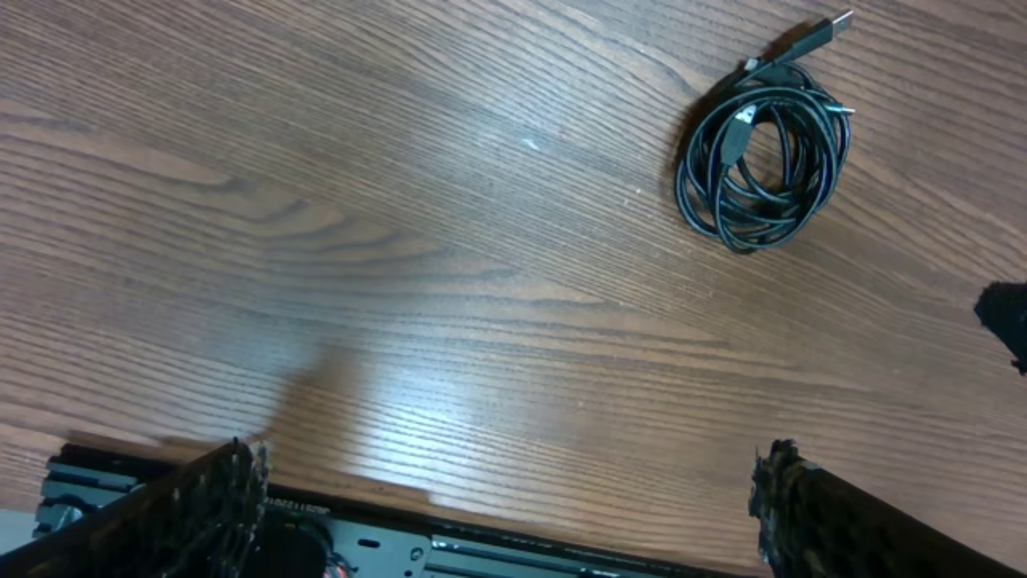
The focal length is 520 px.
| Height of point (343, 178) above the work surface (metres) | 0.00 |
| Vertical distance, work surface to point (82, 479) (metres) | 0.02 |
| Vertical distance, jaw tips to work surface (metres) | 0.26 |
